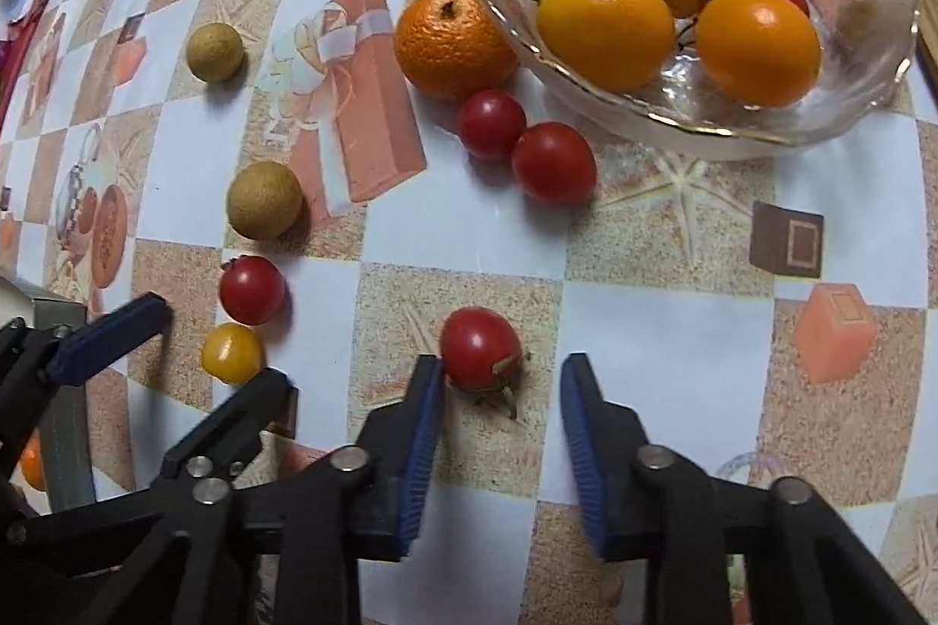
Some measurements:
Measured across, the lone red tomato at <479, 347> comes to 0.9 in.
In camera coordinates, the mandarin at <452, 42> has a depth of 4.6 in.
